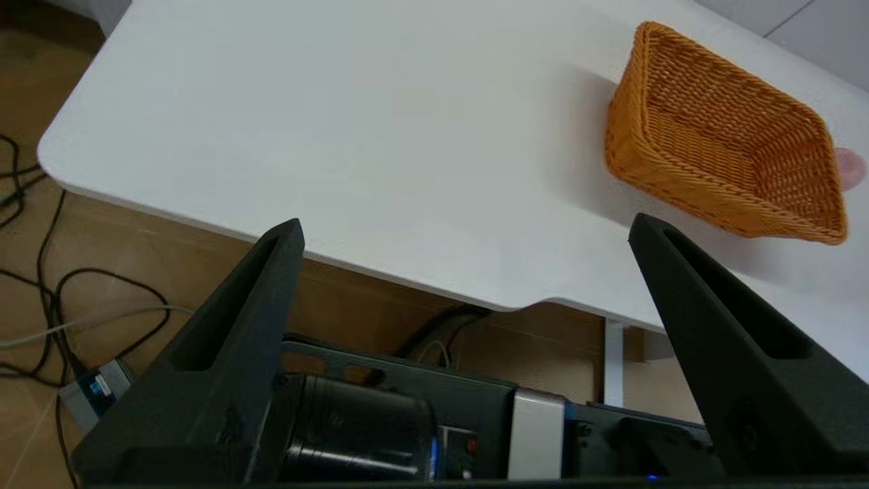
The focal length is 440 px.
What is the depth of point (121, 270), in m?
1.003
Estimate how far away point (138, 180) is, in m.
0.328
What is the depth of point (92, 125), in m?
0.327
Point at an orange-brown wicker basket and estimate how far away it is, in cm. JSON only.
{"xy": [723, 135], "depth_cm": 57.1}
